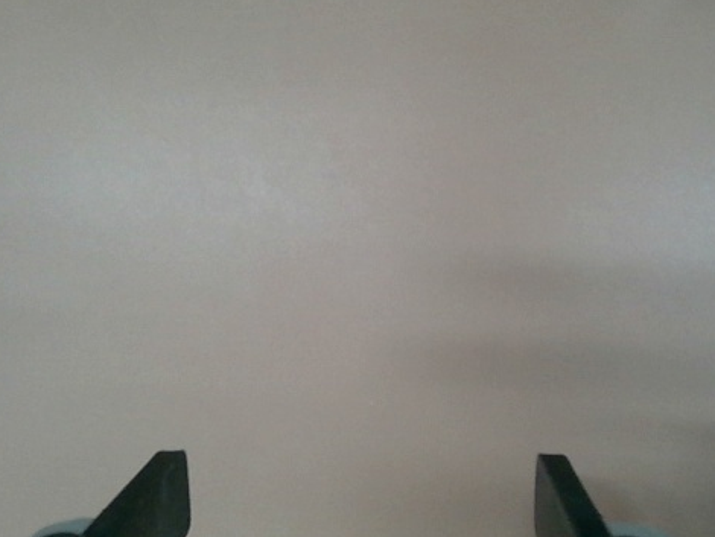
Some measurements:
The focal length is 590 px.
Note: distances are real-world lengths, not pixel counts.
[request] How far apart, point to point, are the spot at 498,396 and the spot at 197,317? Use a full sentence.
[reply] Between the spot at 498,396 and the spot at 197,317, the distance is 12.7 inches.
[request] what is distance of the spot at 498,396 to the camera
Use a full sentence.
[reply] From the lens, the spot at 498,396 is about 23.8 inches away.
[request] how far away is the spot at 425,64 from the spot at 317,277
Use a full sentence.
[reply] The actual distance between the spot at 317,277 and the spot at 425,64 is close to 9.5 inches.
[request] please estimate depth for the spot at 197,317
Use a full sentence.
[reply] Measured from the camera, the spot at 197,317 is 24.4 inches away.
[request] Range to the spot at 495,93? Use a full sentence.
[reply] The range from the camera to the spot at 495,93 is 23.1 inches.
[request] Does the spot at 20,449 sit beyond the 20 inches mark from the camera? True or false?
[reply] True
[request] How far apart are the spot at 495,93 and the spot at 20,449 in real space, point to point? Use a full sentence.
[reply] distance from the spot at 495,93 to the spot at 20,449 is roughly 24.2 inches
